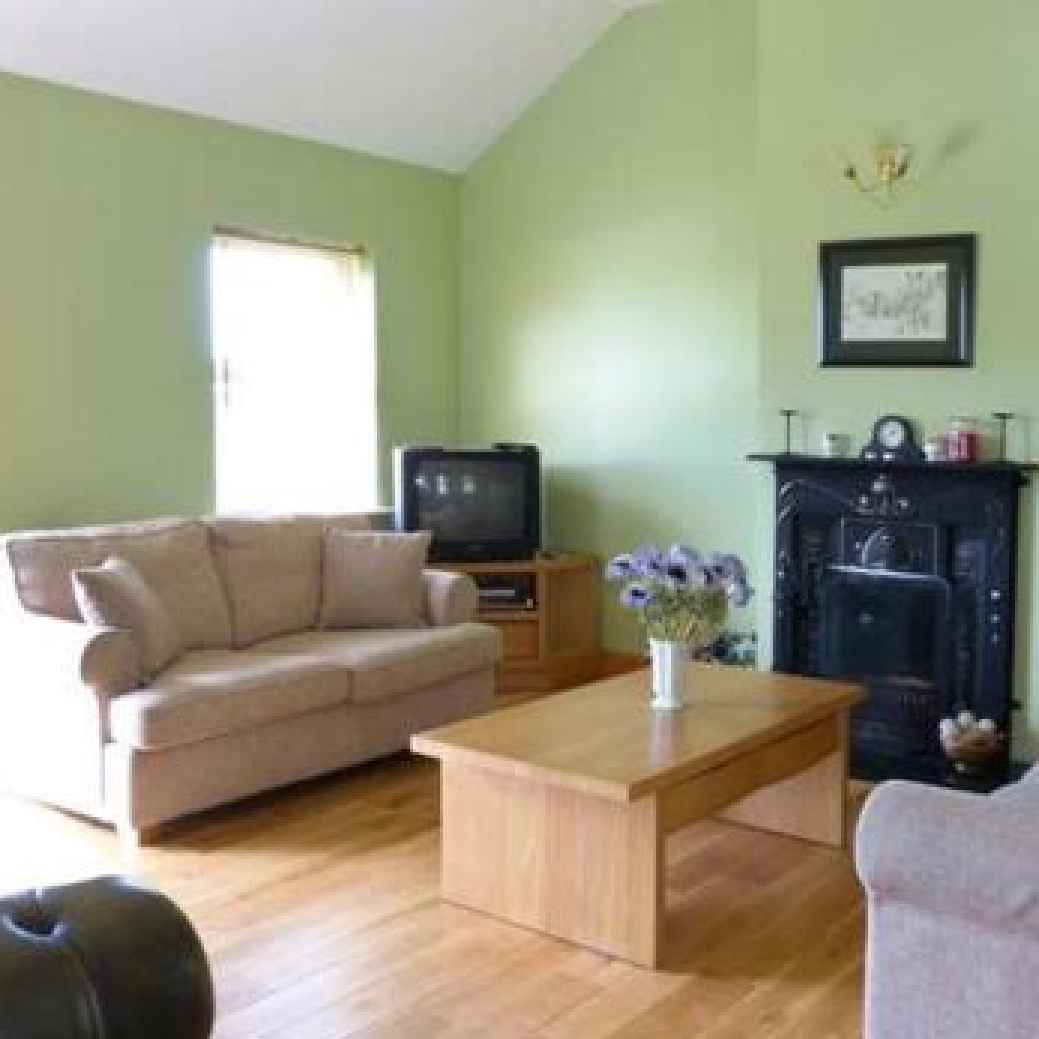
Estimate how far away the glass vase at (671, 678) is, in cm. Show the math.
Edge pixels: (669, 639), (671, 709)
Actual size: about 19.2 cm
Size in the image = sqrt((671 - 669)^2 + (709 - 639)^2) = 70 px
Focal length: about 1350 px
Depth = focal length * actual size / size in the image = 1350 * 19.2 / 70 = 370.3 cm
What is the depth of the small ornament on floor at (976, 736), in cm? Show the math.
Edge pixels: (938, 739), (1005, 739)
Actual size: about 22.1 cm
Size in the image = 1005 - 938 = 67 px
Depth = focal length * actual size / size in the image = 1350 * 22.1 / 67 = 445.3 cm
